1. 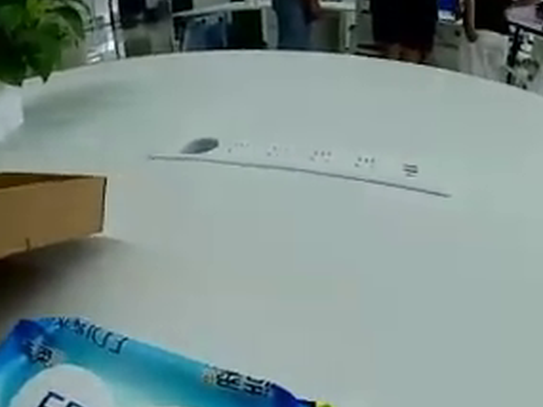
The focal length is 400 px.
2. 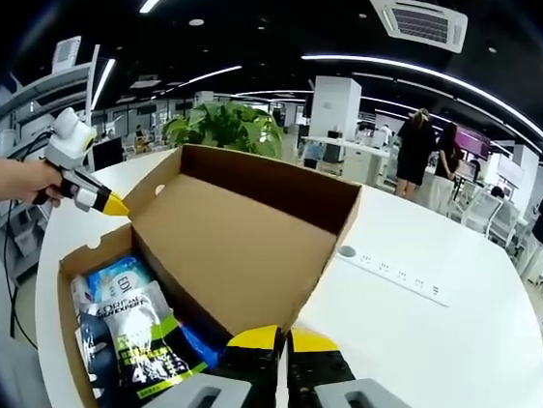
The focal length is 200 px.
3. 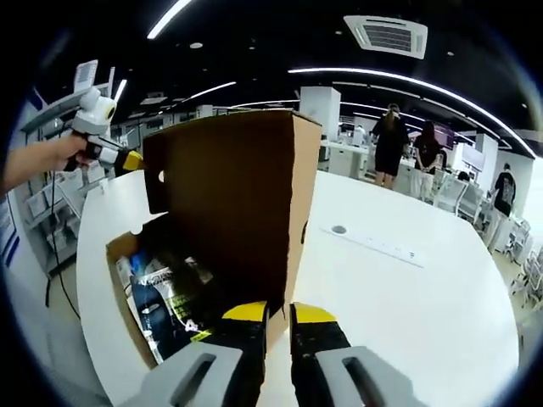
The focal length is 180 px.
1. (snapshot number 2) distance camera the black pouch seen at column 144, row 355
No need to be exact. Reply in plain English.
12 cm.
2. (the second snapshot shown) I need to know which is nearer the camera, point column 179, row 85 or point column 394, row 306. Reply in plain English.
Pretty sure it's point column 394, row 306.
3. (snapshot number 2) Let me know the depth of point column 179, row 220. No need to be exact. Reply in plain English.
Close to 24 cm.
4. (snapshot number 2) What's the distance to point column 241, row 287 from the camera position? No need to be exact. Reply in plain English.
Its depth is about 17 cm.
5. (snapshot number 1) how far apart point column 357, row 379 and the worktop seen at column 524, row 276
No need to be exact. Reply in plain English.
Somewhere around 15 cm.
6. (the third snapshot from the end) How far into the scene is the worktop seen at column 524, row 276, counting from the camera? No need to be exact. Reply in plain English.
Roughly 24 cm.
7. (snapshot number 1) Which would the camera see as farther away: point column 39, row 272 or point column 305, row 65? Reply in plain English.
I'd go with point column 305, row 65.
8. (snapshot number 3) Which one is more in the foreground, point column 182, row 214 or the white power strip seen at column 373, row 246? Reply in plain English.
Going with point column 182, row 214.
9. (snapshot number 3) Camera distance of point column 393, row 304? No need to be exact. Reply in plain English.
I'd say 24 cm.
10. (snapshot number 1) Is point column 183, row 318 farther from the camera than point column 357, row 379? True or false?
true
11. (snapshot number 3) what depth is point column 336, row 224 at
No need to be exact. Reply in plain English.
Estimated at 48 cm.
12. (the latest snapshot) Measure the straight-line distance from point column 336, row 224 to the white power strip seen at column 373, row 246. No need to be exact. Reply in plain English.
My estimate is 13 cm.
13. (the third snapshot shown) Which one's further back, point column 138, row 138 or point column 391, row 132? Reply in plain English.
That would be point column 138, row 138.
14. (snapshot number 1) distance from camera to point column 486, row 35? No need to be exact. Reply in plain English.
Its depth is about 213 cm.
